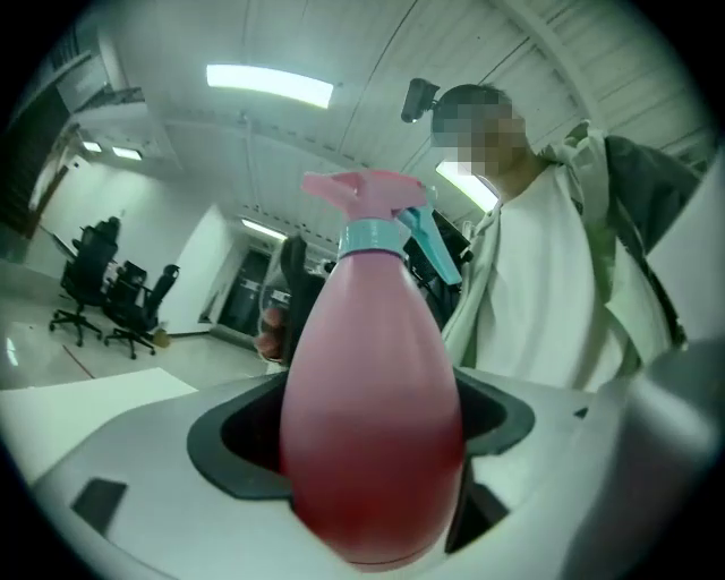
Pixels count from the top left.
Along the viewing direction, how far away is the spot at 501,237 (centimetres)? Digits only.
24.9

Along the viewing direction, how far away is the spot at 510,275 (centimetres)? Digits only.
20.7

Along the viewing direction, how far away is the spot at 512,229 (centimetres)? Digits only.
22.6

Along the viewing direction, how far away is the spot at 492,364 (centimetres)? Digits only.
17.9

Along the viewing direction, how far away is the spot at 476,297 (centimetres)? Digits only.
23.7

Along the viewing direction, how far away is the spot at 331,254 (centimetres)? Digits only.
272.8

